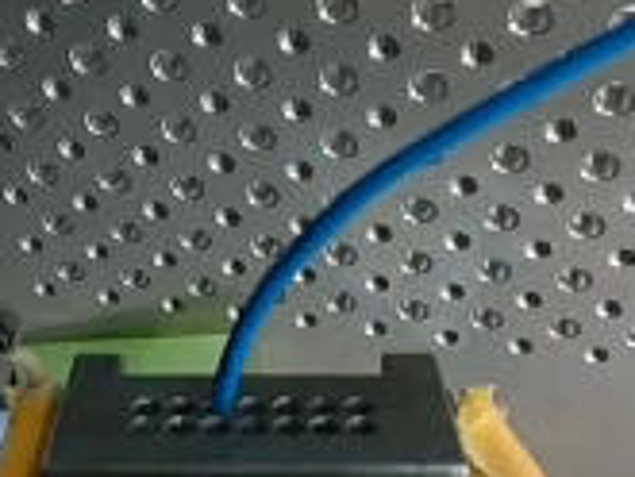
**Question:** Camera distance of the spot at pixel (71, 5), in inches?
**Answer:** Roughly 10.4 inches.

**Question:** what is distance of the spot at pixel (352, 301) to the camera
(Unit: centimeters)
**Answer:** The depth is 32.8 centimeters.

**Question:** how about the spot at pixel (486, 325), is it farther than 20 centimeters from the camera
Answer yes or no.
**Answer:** yes

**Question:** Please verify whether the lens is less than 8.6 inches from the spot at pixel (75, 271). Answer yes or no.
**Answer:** no

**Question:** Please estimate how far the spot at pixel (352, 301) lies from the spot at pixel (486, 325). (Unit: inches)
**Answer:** Looks like 1.5 inches.

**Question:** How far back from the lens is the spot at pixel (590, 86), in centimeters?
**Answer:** Approximately 25.9 centimeters.

